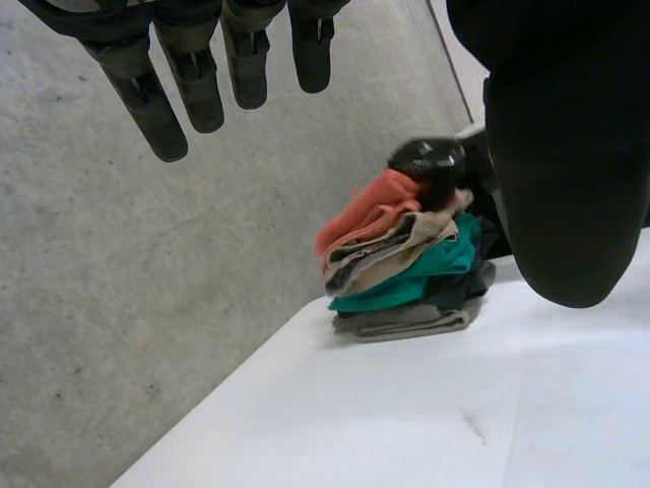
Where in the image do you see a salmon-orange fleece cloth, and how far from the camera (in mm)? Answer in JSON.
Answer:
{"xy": [371, 208], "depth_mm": 547}

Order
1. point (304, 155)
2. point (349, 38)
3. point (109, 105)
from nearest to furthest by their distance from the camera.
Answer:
point (109, 105)
point (304, 155)
point (349, 38)

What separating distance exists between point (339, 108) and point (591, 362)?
1126 mm

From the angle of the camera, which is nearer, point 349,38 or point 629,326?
point 629,326

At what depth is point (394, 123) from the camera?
1.643 metres

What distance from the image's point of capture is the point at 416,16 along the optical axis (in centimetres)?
221.2

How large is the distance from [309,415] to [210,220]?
1.533 ft

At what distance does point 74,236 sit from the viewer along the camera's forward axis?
617 mm

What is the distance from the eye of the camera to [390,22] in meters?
1.873

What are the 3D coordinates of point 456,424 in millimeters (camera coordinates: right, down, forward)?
(128, 173, 388)

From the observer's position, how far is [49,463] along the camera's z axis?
52.9cm

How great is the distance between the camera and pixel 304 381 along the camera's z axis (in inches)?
23.87

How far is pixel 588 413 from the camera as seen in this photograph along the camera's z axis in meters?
0.335

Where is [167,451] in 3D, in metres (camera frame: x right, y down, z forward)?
(-0.239, 0.308, 0.595)

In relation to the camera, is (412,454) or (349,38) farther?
(349,38)

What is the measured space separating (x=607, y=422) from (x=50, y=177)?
0.756 m

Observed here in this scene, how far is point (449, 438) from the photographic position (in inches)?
14.72

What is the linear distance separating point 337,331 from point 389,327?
14.3cm
